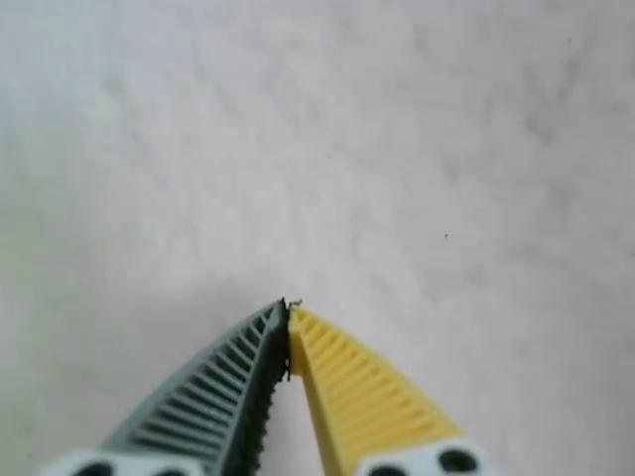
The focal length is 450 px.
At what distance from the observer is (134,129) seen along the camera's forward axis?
15.6 centimetres

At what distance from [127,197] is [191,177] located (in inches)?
0.90

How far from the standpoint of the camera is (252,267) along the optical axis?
14.5 cm

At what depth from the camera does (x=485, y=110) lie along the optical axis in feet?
0.486

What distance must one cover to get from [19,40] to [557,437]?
0.227 m

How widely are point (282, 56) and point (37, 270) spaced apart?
4.34 inches

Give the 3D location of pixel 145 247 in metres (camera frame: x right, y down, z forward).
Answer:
(-0.057, 0.002, 0.148)

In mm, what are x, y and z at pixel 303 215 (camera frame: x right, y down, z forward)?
(-5, -8, 146)

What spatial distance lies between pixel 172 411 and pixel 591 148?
143 mm

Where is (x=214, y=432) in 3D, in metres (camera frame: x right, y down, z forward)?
(-0.019, 0.036, 0.084)

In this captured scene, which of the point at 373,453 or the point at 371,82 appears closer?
the point at 373,453

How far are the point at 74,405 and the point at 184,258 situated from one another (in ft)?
0.186

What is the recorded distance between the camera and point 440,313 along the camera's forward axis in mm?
138

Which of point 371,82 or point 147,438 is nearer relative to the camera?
point 147,438

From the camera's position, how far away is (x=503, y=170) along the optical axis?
0.473ft

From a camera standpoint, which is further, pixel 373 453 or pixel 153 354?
pixel 153 354

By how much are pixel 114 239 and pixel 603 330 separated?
156 millimetres

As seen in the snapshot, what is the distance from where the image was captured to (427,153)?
147 mm

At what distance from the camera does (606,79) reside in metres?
0.147

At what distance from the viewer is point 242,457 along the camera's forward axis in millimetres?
84

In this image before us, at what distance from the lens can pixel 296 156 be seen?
0.493 feet
